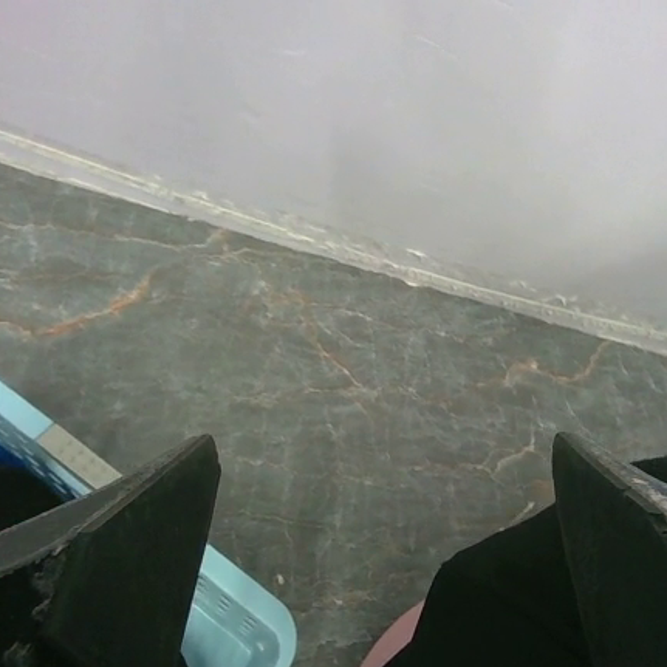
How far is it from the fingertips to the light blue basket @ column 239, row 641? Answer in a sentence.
From the end effector fingertips to the light blue basket @ column 239, row 641 it is 21.8 cm.
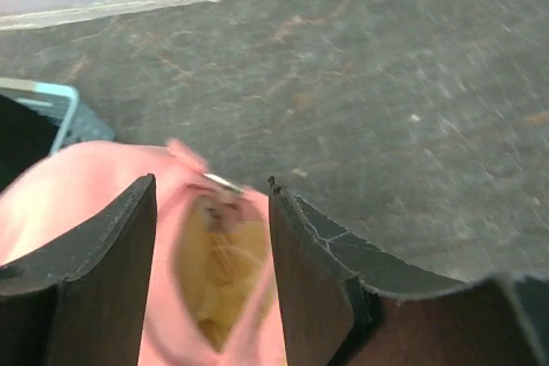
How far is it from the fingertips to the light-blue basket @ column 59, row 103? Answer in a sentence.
From the end effector fingertips to the light-blue basket @ column 59, row 103 it is 37.6 cm.
